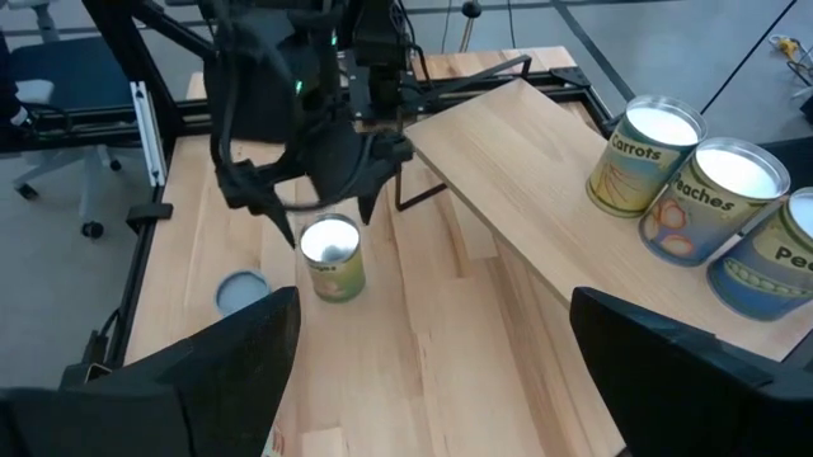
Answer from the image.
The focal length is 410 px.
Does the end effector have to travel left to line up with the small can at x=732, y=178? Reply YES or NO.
NO
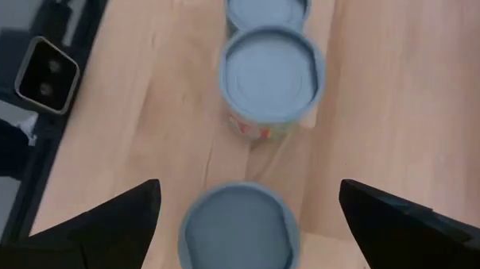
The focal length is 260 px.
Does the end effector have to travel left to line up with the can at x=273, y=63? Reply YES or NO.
NO
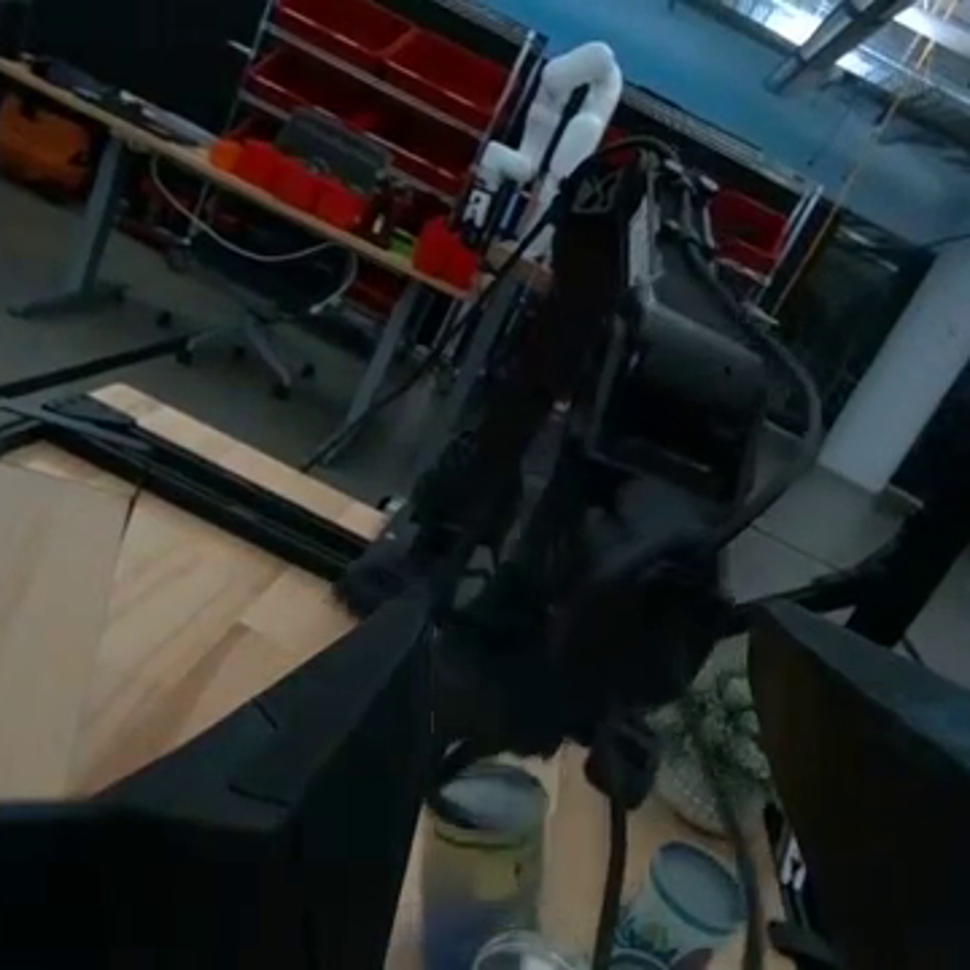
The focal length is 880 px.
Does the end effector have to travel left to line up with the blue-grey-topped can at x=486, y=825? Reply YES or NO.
YES
